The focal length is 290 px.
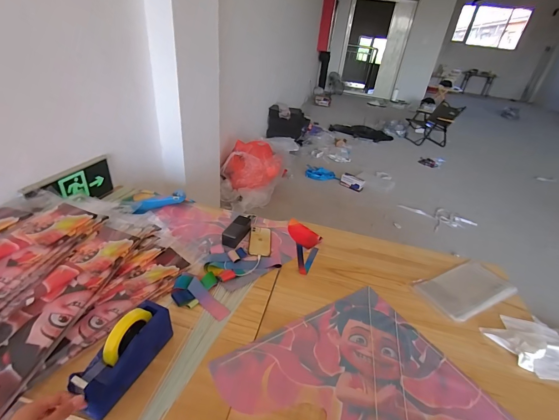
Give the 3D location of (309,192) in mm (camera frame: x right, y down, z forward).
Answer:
(237, -139, 2291)

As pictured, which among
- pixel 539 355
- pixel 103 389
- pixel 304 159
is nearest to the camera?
pixel 103 389

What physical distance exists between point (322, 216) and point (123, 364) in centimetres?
172.7

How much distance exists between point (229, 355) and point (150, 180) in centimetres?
108.8

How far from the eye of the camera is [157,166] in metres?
1.497

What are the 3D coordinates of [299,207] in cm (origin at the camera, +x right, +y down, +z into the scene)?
(15.2, -1.5, 216.7)

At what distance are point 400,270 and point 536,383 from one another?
40.1 cm

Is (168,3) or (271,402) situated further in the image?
(168,3)

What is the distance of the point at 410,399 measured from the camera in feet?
2.042

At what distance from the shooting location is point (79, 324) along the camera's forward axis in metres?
0.647

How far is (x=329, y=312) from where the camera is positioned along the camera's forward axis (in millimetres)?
794

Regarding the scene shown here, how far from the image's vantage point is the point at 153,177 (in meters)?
1.478

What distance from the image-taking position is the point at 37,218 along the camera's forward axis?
746 mm

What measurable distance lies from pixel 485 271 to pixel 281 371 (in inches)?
31.00

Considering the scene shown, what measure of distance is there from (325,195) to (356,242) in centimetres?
125.0

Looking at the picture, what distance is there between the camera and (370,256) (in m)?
1.029

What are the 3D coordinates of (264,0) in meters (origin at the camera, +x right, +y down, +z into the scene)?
(-0.113, -1.642, 2.258)

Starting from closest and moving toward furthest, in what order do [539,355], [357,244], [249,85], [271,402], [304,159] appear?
[271,402] → [539,355] → [357,244] → [249,85] → [304,159]

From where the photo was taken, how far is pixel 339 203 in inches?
89.14

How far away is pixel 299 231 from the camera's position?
1084mm

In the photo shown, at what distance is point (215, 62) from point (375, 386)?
1541 mm

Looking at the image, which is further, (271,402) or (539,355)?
(539,355)

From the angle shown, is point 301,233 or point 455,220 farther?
point 455,220
